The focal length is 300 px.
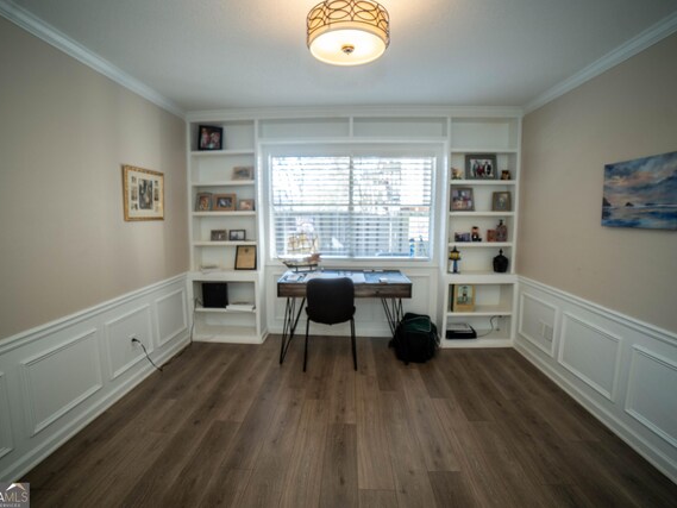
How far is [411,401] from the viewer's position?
2363 millimetres

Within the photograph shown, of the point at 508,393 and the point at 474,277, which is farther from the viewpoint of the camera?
the point at 474,277

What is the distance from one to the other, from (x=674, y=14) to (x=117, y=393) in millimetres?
4383

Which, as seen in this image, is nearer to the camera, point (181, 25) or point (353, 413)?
point (181, 25)

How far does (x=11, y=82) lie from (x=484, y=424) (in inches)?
139

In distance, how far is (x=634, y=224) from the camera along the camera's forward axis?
1931 mm

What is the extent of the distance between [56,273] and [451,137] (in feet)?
11.8

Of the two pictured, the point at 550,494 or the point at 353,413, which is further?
the point at 353,413

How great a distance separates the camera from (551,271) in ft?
9.02

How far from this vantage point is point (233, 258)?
3538 mm

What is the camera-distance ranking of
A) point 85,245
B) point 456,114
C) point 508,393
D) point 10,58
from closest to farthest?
1. point 10,58
2. point 85,245
3. point 508,393
4. point 456,114

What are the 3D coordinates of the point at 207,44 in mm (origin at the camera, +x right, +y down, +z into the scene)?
(-867, -1384, 1967)

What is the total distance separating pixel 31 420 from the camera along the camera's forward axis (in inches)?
67.4

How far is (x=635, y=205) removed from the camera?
1.93 metres

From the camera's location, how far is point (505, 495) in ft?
5.15

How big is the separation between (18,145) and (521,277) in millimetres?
4091

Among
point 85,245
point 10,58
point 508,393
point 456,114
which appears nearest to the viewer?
point 10,58

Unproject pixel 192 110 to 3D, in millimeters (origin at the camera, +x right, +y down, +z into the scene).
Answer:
(-1573, -1544, 3188)

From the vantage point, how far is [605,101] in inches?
86.6

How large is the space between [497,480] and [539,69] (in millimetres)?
2827

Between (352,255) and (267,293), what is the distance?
1130 mm

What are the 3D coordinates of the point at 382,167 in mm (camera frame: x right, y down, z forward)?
(502, -1002, 3461)

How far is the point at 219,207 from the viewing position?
134 inches
